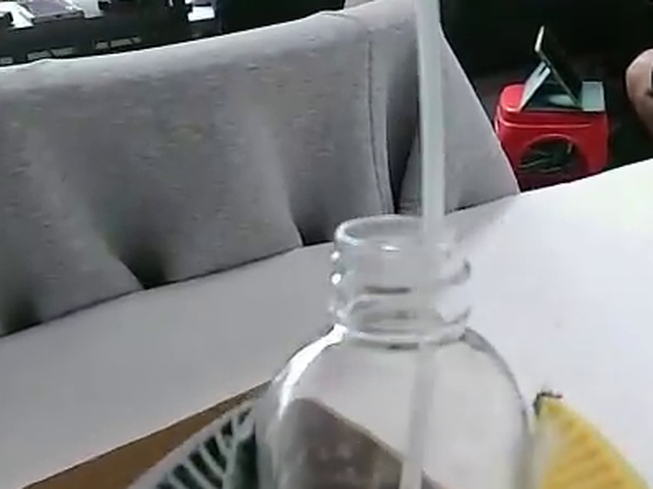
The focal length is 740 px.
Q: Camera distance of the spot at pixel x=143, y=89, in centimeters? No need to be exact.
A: 49
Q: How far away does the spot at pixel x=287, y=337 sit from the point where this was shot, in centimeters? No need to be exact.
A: 49
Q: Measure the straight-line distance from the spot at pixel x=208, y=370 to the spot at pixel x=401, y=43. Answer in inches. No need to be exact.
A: 11
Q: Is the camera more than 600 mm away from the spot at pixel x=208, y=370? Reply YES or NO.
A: NO
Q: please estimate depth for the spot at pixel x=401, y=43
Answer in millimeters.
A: 554
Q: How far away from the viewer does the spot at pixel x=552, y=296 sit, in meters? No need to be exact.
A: 0.49
